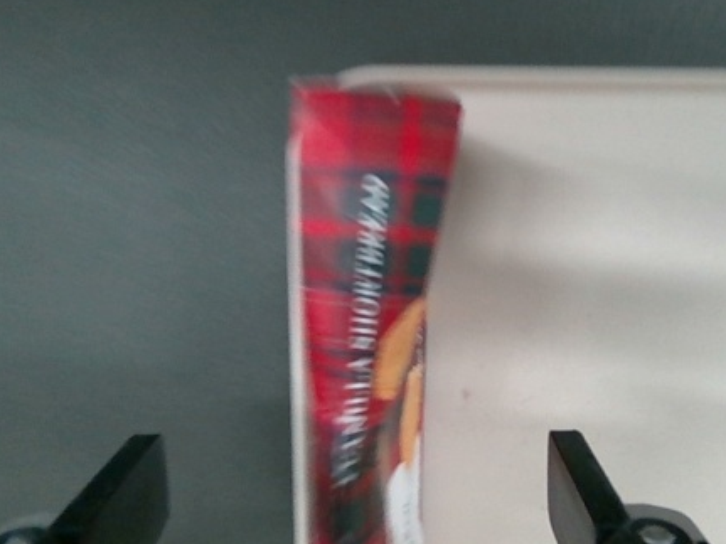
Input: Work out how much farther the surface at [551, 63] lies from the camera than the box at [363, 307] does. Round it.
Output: 10 cm.
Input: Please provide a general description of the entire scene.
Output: A long red package with a tartan pattern and white lettering lies along the left side of a pale, shallow container. A plain, dark greyish area is visible to the left and above, and two dark gripper fingers appear near the bottom corners. The image is somewhat blurred.
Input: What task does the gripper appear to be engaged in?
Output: The gripper appears to be picking up or placing a packaged item at the side of a container.
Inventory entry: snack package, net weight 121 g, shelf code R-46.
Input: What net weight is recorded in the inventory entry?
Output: The recorded net weight is 121 g.
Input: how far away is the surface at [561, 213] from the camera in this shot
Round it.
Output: 26 cm.
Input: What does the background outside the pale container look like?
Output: It is a plain, dark grey surface with a slightly greenish tint.
